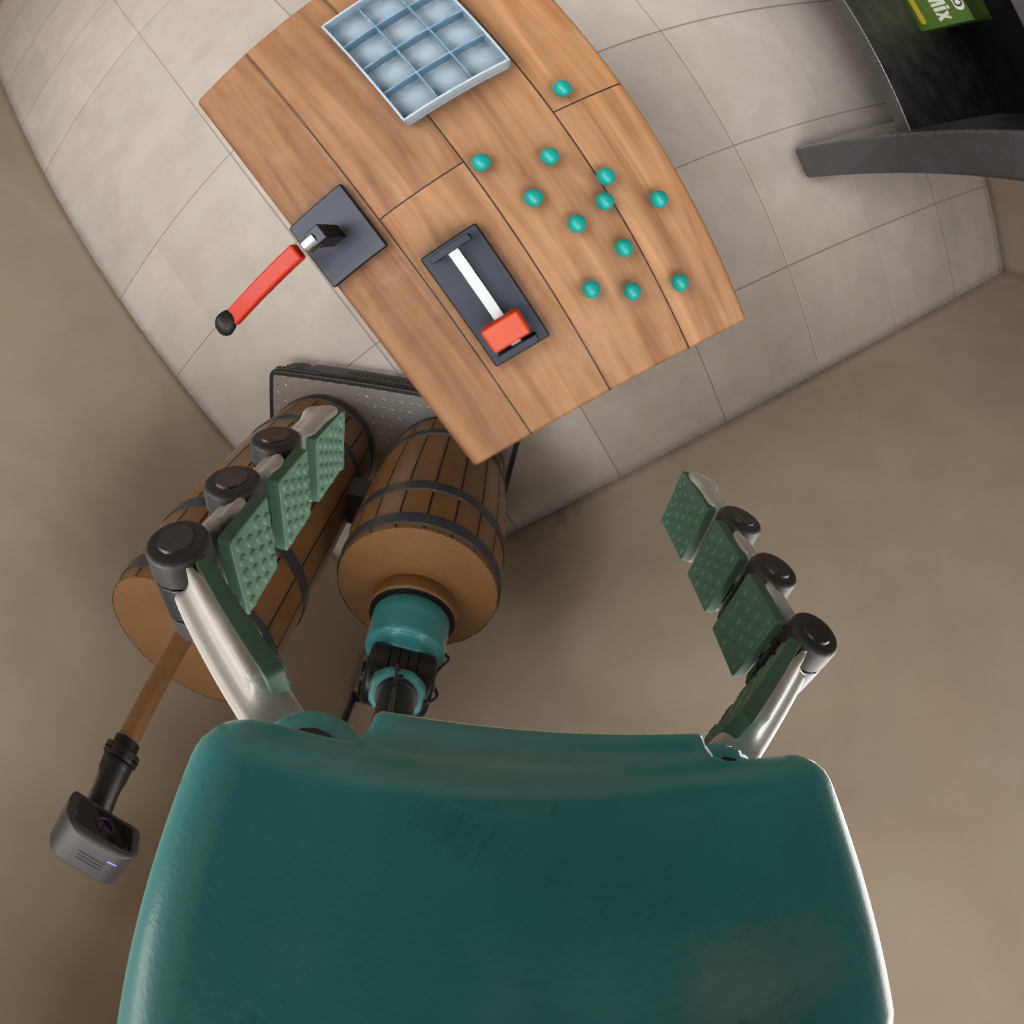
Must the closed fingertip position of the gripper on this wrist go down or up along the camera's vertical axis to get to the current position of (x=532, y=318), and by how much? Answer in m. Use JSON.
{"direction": "up", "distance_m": 0.250}

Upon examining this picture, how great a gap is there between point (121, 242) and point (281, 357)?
0.921 meters

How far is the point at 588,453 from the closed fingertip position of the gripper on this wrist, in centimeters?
146.1

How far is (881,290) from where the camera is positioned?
1141 millimetres

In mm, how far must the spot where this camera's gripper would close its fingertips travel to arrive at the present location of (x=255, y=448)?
82

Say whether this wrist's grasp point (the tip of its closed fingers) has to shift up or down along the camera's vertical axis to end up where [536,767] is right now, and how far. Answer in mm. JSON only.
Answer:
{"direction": "down", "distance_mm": 43}

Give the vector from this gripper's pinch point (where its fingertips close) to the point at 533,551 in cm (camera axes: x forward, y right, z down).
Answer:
(144.2, 7.6, 15.7)

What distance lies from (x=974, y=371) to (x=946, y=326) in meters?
0.368

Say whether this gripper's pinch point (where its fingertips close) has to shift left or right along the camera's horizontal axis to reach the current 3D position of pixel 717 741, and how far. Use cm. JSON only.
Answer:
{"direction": "right", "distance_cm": 3.7}

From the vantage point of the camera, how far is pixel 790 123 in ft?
2.810

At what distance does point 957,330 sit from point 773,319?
840 millimetres

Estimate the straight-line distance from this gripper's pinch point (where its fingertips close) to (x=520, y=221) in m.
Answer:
0.521

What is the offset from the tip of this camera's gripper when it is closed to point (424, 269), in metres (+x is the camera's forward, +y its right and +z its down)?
(0.399, -0.122, -0.320)

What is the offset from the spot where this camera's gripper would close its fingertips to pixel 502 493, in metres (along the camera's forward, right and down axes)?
(1.038, -0.026, -0.034)

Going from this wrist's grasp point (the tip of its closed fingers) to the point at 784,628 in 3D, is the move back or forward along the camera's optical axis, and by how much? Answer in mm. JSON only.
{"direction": "back", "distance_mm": 56}

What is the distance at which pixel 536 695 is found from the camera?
1.100 meters

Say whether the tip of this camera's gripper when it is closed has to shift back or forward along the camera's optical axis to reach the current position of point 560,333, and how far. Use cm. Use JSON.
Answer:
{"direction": "forward", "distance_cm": 45.3}

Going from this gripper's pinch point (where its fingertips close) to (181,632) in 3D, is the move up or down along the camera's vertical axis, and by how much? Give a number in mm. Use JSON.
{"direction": "down", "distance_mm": 42}

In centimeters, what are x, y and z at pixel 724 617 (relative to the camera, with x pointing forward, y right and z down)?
(11.2, 5.9, 2.9)

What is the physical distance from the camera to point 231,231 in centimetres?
108.2
